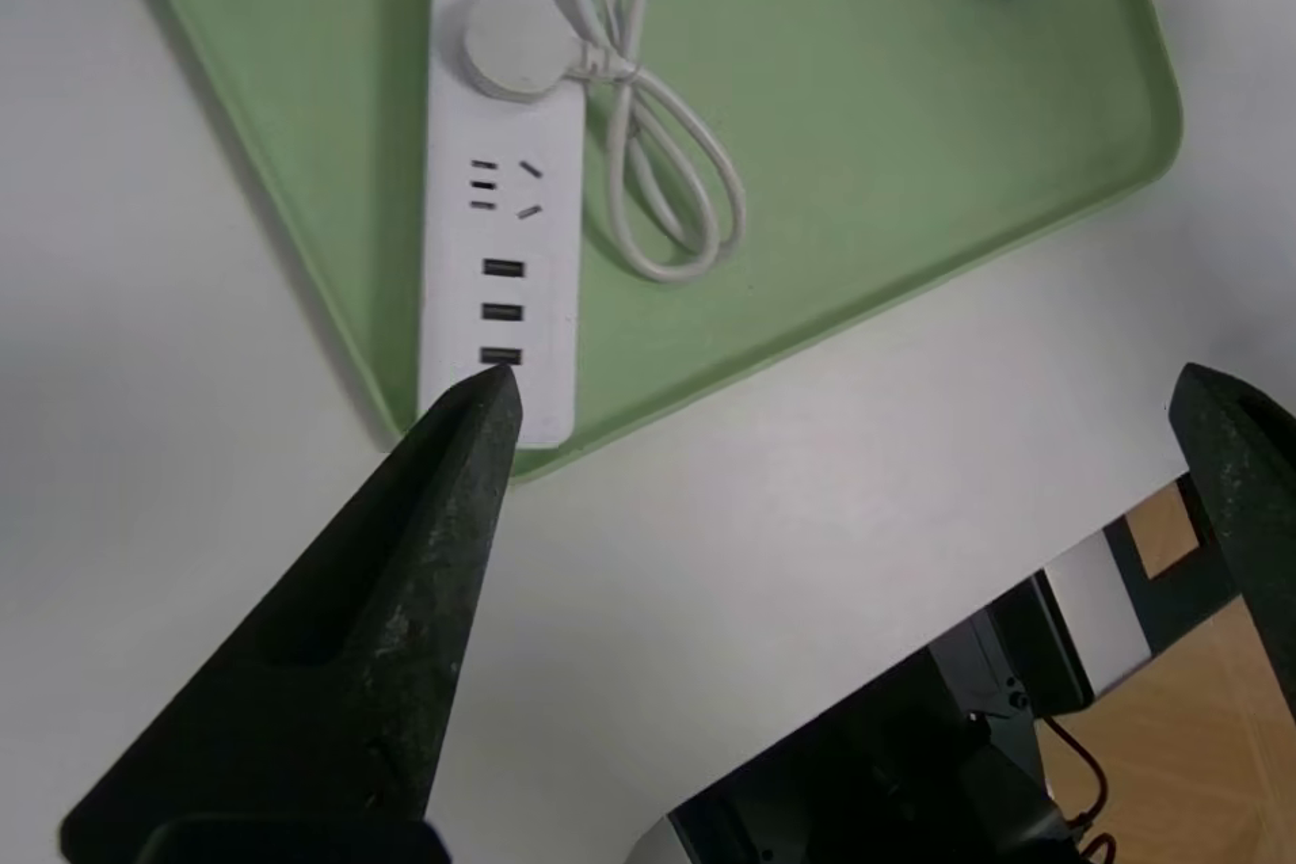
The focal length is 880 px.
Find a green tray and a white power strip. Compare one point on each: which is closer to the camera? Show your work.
Green tray: at (934, 113), depth: about 37.7 cm
White power strip: at (500, 266), depth: about 28.1 cm
Comparison: 28.1 < 37.7
Closer: white power strip
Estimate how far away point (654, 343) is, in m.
0.33
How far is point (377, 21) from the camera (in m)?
0.29
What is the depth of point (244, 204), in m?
0.28
